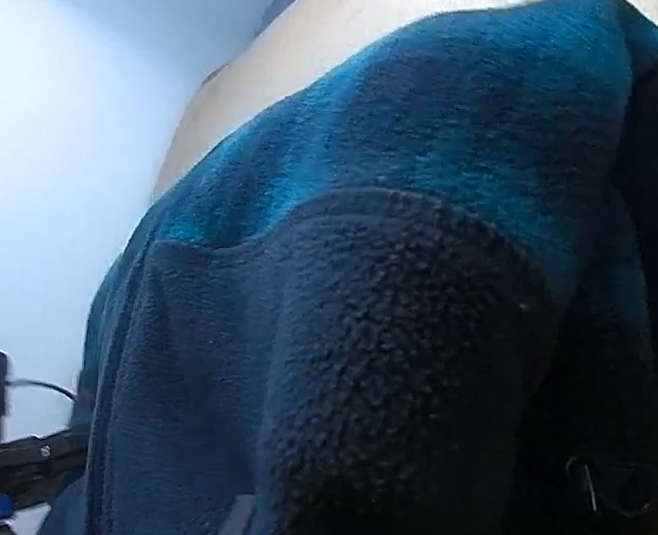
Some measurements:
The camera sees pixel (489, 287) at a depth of 77mm.
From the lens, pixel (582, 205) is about 90mm away.
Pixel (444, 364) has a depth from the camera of 73mm.
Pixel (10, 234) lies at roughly 633mm from the camera.
